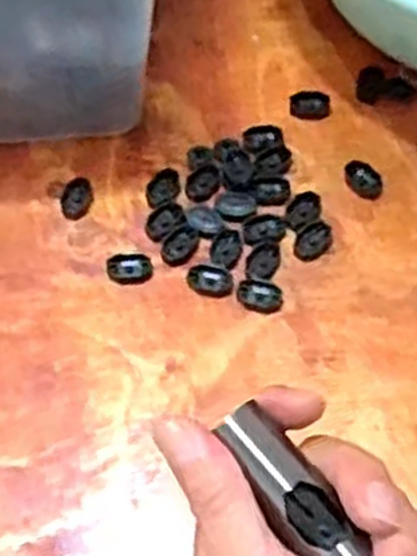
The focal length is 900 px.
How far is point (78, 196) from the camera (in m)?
0.466
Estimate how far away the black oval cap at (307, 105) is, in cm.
49.6
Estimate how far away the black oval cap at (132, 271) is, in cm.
44.7
